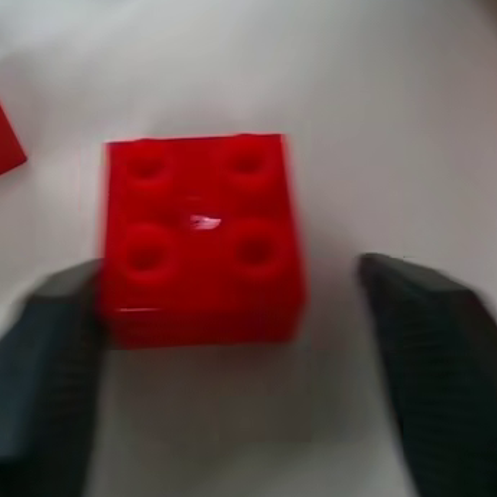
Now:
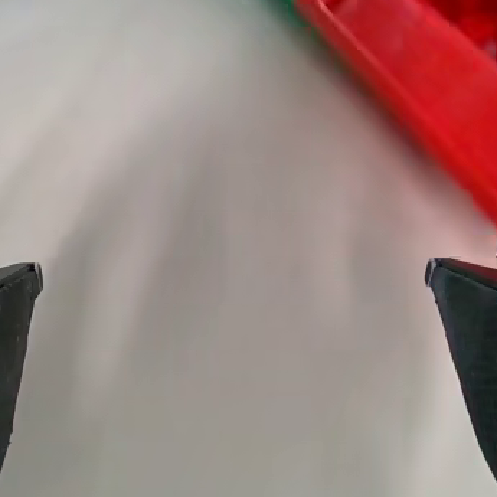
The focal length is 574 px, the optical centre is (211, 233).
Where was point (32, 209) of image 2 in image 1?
[30, 209]
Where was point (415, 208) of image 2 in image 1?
out of view
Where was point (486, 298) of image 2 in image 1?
on the gripper
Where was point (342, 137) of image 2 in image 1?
out of view
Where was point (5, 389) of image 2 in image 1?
on the gripper
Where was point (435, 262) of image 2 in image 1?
on the gripper
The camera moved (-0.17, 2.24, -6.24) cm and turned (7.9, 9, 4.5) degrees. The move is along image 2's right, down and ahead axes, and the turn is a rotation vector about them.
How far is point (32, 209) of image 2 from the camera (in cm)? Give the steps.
Match in image 1: (30, 209)
Lens distortion: small
With the camera's turn undone = (30, 209) rotated by (-7.9, -9, -4.5) degrees = (-75, 309)
Shift in x = -75 - 32 = -107 px
Pixels from centre = -75 - 211 = -286 px
Depth = (focal length * move right - pixels from centre * move ahead) / shift = (574 * (-0.17) - (-286) * (-6.24)) / (-107) = (-97.58 - 1784.64) / (-107) = -1882.22 / (-107) = 17.6 cm
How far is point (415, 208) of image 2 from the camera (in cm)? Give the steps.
Match in image 1: out of view, so can't triangulate
Estimated depth ~ 18.5 cm
